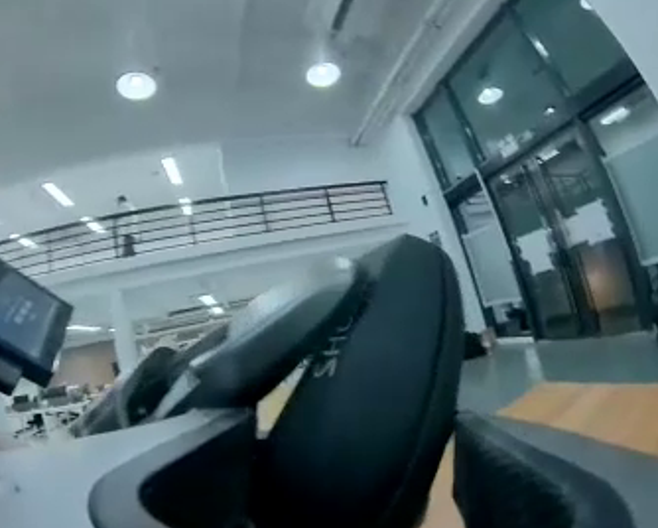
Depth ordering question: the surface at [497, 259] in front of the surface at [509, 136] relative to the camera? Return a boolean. false
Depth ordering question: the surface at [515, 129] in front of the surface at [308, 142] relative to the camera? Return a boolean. true
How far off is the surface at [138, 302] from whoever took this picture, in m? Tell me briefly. From where the picture was taken, the surface at [138, 302] is about 4.29 meters away.
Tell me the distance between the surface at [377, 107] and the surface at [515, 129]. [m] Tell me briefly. Straight-line distance, the surface at [377, 107] to the surface at [515, 129]: 2.28 meters.
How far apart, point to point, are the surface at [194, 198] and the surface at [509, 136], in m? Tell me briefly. Straight-line distance, the surface at [194, 198] to the surface at [509, 136]: 4.82 meters.
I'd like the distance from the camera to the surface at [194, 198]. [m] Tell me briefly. The surface at [194, 198] has a depth from the camera of 4.79 meters.
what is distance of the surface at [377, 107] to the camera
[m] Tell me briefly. The depth of the surface at [377, 107] is 4.63 meters.
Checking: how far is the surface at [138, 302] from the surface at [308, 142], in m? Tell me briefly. The distance separating the surface at [138, 302] and the surface at [308, 142] is roughly 3.93 meters.
